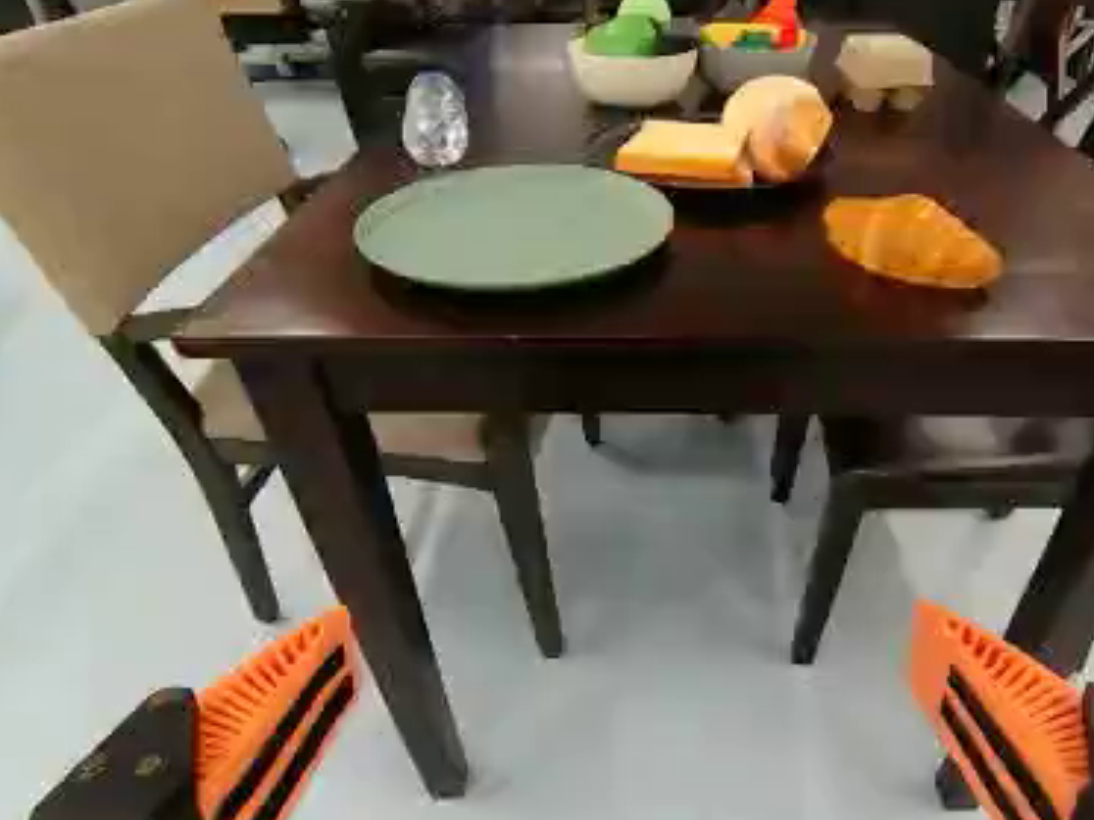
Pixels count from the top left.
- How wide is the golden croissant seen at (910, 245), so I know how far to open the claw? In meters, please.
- Around 0.07 meters across.
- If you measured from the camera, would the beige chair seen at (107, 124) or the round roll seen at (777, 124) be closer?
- It looks like the round roll is nearer.
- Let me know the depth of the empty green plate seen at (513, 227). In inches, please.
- The empty green plate seen at (513, 227) sits about 23 inches away.
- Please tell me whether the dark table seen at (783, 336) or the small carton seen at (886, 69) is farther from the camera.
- The small carton is further away.
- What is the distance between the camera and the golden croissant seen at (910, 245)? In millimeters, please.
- The camera is 496 millimeters from the golden croissant seen at (910, 245).
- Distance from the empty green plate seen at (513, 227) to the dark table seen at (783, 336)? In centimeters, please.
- It's about 26 centimeters.
